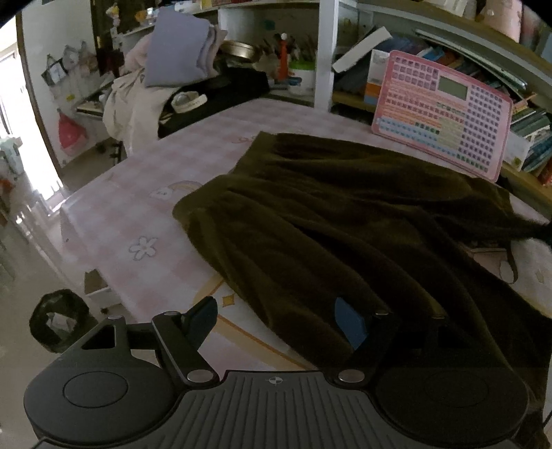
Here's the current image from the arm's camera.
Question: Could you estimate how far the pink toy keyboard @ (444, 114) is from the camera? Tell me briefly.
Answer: The depth of the pink toy keyboard @ (444, 114) is 0.417 m.

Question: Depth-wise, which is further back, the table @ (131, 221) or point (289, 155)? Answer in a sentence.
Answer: In terms of distance to the camera, between the table @ (131, 221) and point (289, 155) the larger belongs to point (289, 155).

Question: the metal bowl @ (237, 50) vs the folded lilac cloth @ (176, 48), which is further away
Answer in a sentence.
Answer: Of the metal bowl @ (237, 50) and the folded lilac cloth @ (176, 48), the one sitting further away is the metal bowl.

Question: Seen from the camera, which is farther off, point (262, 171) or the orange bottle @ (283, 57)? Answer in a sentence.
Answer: Between point (262, 171) and the orange bottle @ (283, 57), the greater distance from the camera belongs to the orange bottle @ (283, 57).

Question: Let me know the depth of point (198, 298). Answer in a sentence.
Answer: Judging by eye, point (198, 298) is 0.233 m from the camera.

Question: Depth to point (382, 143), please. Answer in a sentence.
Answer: Seen from the camera, point (382, 143) lies at a depth of 0.473 m.

